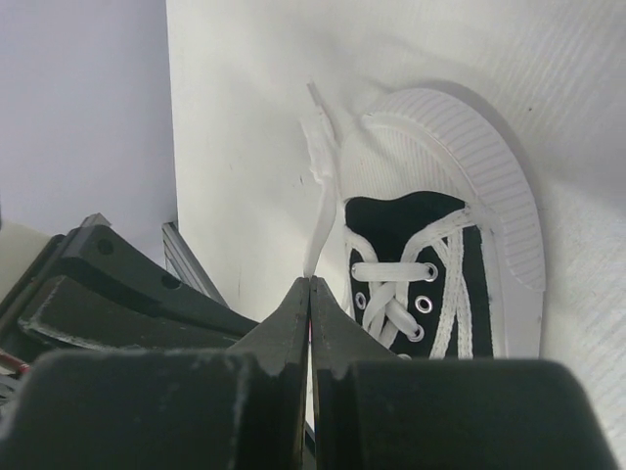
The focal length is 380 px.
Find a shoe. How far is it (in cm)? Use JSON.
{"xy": [444, 245], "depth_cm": 16.2}
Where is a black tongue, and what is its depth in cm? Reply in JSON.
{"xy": [385, 222], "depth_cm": 18.7}
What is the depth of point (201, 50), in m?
0.393
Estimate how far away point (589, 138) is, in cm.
14.6
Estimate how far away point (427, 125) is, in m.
0.162
